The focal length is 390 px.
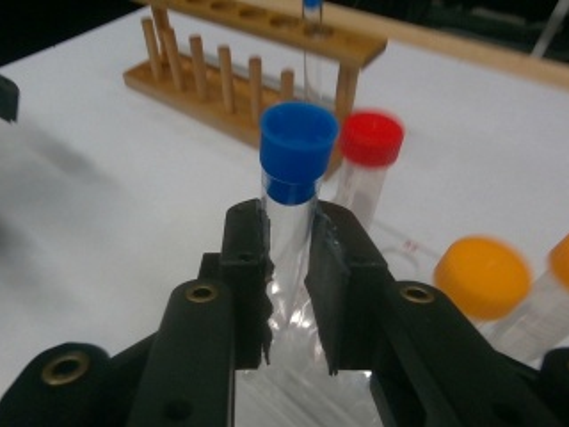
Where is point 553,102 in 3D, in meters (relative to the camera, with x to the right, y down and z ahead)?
(0.245, -0.102, 0.376)

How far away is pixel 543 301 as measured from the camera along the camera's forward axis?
0.410 feet

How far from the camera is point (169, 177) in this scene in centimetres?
29.9

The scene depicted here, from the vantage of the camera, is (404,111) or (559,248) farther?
(404,111)

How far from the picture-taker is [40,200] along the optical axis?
0.279 metres

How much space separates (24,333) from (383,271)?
22.3cm

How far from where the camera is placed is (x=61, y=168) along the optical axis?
303 millimetres

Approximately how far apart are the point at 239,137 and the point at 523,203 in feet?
0.716

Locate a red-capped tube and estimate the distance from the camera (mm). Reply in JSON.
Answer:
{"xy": [370, 143], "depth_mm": 129}

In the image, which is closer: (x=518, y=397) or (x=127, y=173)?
(x=518, y=397)

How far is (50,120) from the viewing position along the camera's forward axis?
1.138ft

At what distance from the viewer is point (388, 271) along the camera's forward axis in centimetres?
7.6

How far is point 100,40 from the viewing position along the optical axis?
1.514ft

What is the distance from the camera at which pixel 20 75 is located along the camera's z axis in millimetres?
403

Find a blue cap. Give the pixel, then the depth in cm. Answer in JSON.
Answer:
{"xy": [297, 146], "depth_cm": 7.0}

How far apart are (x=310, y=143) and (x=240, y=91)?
0.302m

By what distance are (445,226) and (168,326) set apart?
24.9cm

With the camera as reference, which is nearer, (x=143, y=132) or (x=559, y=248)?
(x=559, y=248)

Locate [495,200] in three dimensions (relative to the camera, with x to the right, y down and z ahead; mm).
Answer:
(150, -10, 291)
